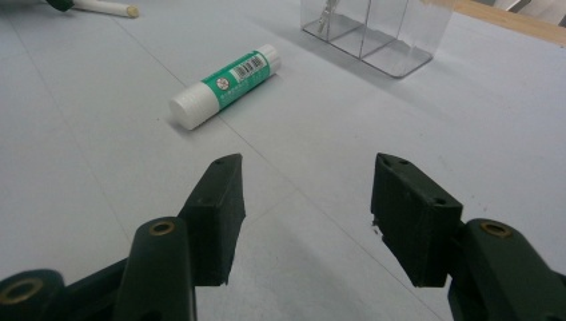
Question: How far is pixel (437, 304) from me, looking through this camera? Round it.
Answer: 5 inches

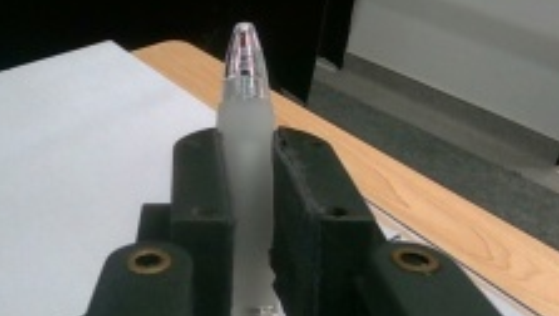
Question: How far is pixel (164, 13) from me, looking through this camera? Round it.
Answer: 53 inches

